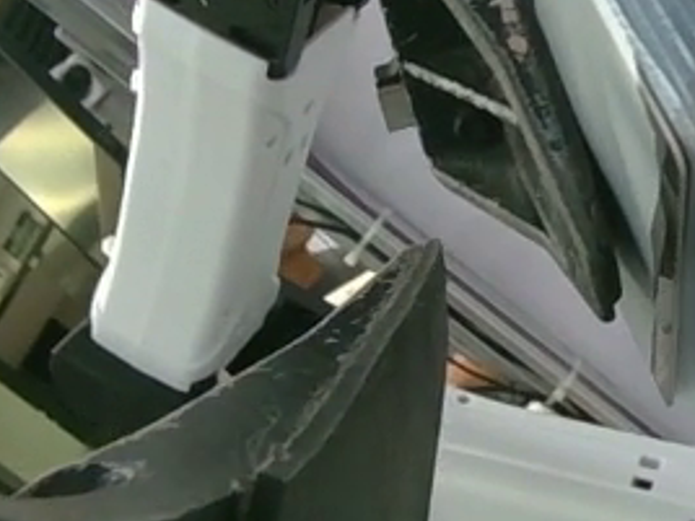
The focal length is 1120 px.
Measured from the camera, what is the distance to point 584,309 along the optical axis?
2.543 ft

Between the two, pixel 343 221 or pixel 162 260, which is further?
pixel 343 221

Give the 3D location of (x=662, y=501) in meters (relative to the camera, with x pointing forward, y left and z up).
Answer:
(0.417, -0.118, -0.091)

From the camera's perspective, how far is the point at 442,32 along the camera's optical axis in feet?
0.70

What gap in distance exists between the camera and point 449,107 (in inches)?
8.68

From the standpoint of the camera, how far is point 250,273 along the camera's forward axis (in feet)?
1.47

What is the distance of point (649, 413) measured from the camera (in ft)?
2.60

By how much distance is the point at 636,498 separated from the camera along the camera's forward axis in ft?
1.38

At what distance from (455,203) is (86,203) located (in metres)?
0.24

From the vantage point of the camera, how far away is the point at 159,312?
456 mm

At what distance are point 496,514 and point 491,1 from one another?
30.3 centimetres

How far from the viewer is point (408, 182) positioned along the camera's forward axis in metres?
0.78

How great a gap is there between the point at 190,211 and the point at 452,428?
133mm

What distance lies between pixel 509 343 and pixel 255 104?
464 mm

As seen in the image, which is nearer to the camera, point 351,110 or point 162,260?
point 162,260

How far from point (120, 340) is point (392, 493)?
0.38m

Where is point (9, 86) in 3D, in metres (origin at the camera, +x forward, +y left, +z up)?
(0.722, 0.197, 0.106)

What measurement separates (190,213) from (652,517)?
202mm

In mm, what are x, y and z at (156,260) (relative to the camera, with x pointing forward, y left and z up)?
(441, 67, 1)

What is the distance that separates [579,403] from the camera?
793 mm
